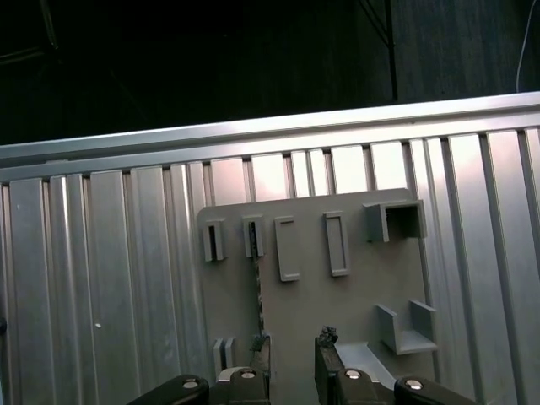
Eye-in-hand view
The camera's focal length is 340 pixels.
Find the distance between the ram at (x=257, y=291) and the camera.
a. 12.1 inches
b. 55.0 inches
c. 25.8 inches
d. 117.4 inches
a
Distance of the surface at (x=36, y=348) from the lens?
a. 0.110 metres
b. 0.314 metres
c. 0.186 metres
b
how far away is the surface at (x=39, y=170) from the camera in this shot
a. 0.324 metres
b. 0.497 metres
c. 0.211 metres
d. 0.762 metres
a
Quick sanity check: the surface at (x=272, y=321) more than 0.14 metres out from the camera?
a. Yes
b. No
a
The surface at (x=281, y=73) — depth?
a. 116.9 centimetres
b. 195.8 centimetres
a
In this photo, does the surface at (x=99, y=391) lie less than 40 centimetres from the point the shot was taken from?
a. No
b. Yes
b
